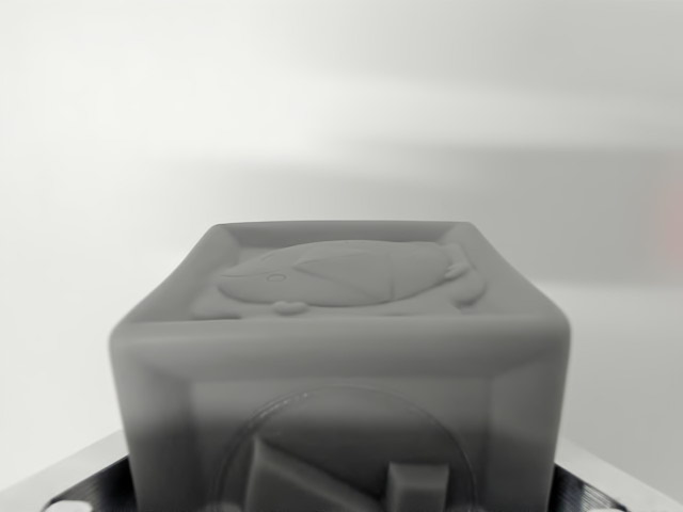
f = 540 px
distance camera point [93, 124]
226 mm

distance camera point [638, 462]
270 mm

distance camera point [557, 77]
220 mm

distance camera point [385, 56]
218 mm

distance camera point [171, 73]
220 mm

